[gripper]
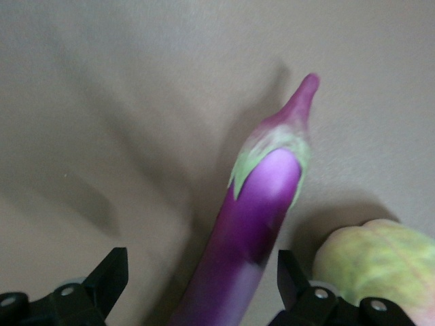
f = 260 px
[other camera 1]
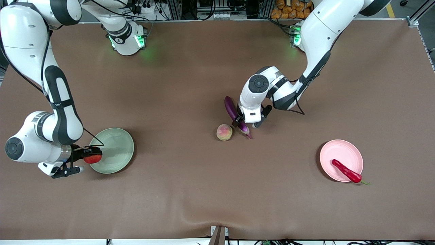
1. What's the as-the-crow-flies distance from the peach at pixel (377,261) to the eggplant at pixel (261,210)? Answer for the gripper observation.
Around 70 millimetres.
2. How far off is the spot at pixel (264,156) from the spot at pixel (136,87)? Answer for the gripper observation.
Around 83 millimetres.
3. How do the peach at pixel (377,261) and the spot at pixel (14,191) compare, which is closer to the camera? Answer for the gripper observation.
The peach at pixel (377,261).
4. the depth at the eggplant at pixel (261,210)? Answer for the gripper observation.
Around 133 millimetres.
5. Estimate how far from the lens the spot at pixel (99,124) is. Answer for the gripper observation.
Around 155 millimetres.
